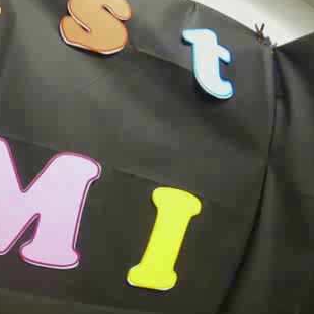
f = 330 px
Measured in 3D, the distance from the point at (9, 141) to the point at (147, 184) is 37 cm.
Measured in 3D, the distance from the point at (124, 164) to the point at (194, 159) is 22 cm.
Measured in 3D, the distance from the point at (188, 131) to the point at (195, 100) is 11 cm.
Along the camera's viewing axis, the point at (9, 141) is 72 cm out.
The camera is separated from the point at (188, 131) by 94 cm.
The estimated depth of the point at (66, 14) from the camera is 87 cm.
